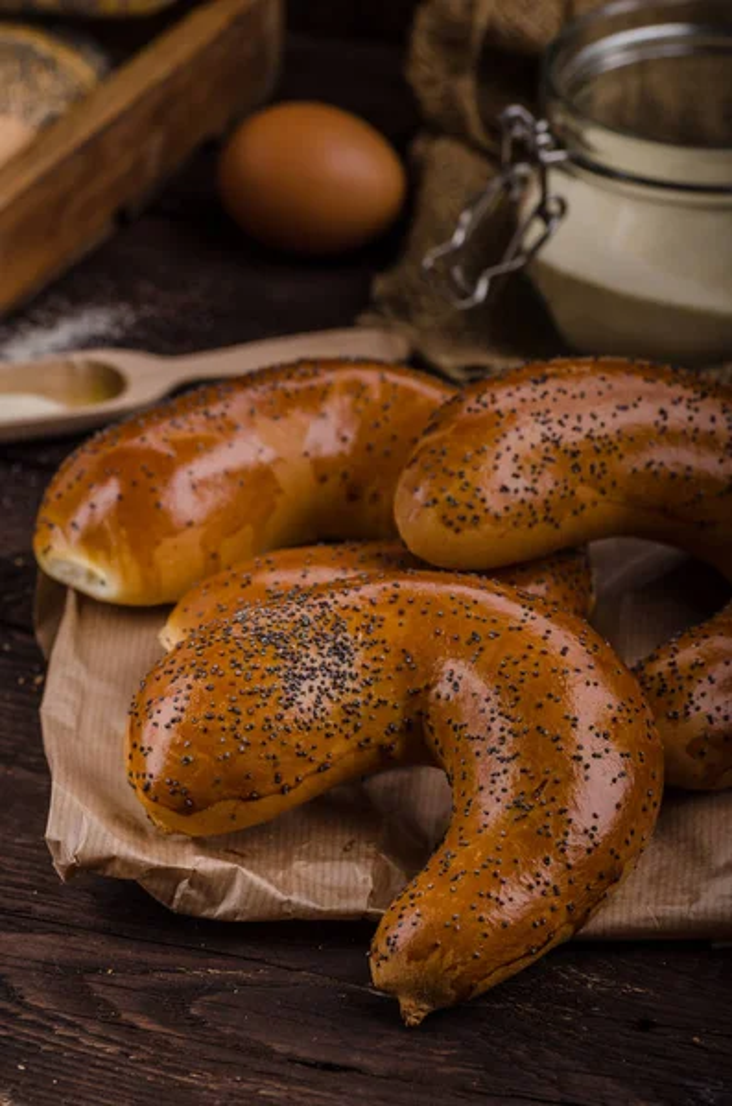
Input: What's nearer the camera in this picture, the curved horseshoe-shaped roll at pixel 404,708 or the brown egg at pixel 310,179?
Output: the curved horseshoe-shaped roll
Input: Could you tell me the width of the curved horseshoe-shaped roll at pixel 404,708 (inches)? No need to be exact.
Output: 4 in
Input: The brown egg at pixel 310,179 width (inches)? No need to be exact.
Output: 2 in
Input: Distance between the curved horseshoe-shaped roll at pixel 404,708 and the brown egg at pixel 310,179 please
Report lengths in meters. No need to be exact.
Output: 0.26 m
